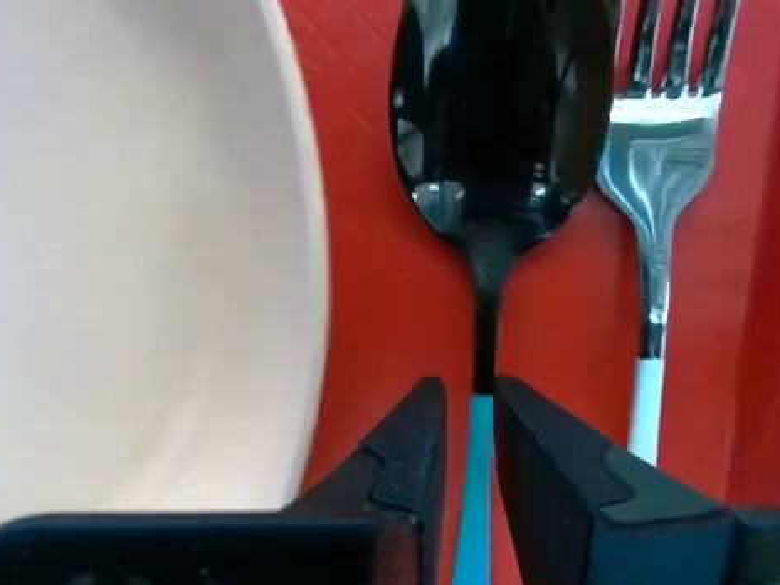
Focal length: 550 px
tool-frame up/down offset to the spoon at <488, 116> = 0.053 meters up
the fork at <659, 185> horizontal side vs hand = right
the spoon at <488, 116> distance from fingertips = 0.055 meters
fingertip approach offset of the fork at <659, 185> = 0.018 meters
